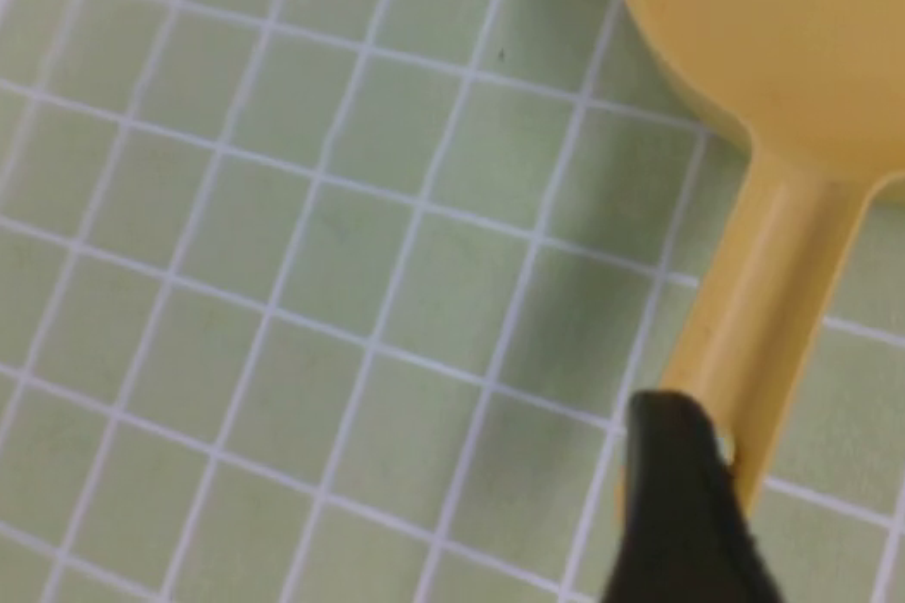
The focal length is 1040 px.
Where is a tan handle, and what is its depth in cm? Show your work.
Position in the image: (738, 360)
Endpoints: (695, 304), (809, 347)
Size in pixels = sqrt((809 - 695)**2 + (347 - 304)**2) = 122 px
Physical size ~ 2.8 cm
Depth = focal length * physical size / size in pixels = 1040 * 2.8 / 122 = 23.9 cm
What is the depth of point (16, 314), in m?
0.37
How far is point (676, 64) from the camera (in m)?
0.30
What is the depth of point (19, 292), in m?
0.37
